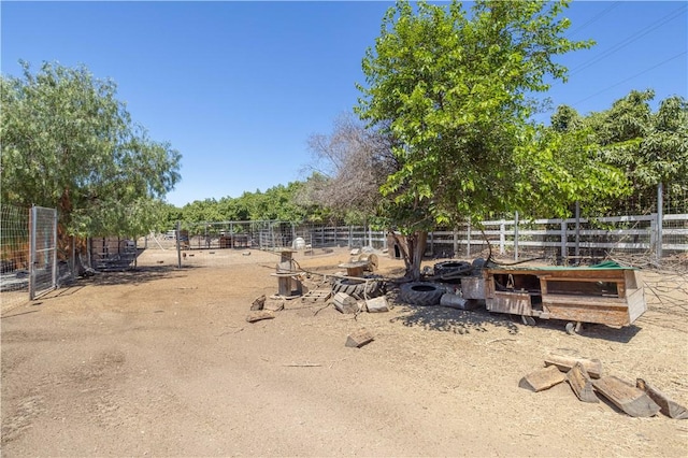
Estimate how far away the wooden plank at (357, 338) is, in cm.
516.0
